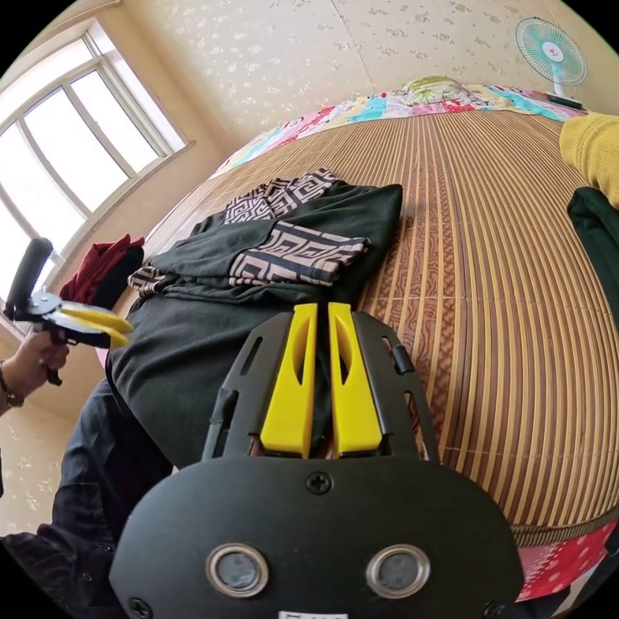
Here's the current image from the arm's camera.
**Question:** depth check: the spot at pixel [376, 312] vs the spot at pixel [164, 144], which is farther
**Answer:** The spot at pixel [164, 144].

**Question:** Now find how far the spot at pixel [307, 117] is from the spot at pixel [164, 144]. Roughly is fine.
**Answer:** 142 centimeters.

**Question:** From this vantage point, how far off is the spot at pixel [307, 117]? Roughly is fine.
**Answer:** 129 centimeters.

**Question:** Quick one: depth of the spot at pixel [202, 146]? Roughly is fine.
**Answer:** 167 centimeters.

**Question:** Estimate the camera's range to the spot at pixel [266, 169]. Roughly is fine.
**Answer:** 67 centimeters.

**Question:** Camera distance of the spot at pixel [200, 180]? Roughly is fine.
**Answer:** 172 centimeters.

